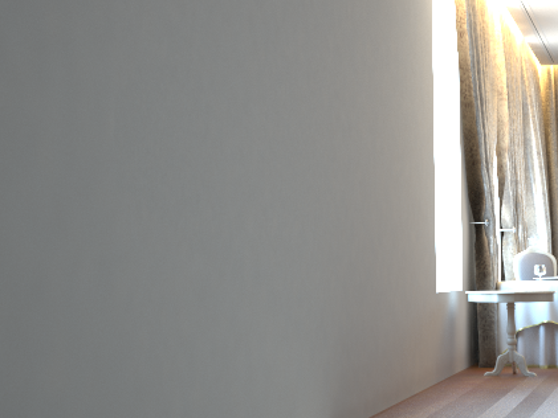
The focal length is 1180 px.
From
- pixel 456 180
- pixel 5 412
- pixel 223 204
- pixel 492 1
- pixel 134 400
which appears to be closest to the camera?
pixel 5 412

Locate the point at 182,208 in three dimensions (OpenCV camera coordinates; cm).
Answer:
(-39, -1, 488)

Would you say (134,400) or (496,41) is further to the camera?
(496,41)

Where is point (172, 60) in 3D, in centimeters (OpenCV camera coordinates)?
(-43, -61, 481)

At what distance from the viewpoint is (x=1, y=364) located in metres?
3.59

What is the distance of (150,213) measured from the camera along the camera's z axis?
4587 mm

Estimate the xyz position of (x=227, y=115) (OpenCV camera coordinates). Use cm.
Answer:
(-23, -43, 539)

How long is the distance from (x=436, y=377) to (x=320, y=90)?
159 inches

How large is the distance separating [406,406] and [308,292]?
219 centimetres

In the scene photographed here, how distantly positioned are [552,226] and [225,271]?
1278 centimetres

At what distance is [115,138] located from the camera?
170 inches

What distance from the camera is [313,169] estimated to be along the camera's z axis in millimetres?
6684

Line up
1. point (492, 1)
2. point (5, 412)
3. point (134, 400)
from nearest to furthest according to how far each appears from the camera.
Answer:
point (5, 412), point (134, 400), point (492, 1)

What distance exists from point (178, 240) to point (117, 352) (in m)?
0.68

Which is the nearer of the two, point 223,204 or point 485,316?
point 223,204

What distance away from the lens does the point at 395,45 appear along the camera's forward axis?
8.82 metres

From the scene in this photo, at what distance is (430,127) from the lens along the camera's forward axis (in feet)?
33.0

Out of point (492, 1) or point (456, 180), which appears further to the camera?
point (492, 1)

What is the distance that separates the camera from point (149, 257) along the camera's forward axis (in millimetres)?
4572

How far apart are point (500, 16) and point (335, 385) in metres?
7.94

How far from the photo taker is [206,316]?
16.8 ft

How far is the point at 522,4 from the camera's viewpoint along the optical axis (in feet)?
44.4

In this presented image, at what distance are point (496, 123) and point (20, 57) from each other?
9.81 m
